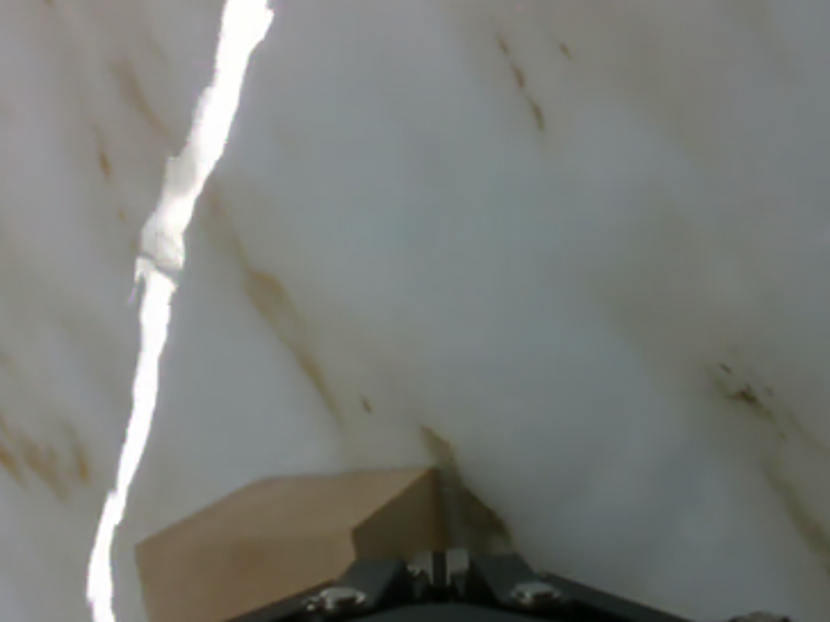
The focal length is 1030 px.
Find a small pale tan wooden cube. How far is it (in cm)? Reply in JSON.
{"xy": [281, 534], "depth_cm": 23.4}
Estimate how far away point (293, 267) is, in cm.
30.3
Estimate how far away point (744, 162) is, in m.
0.263
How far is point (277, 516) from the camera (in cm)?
25.4
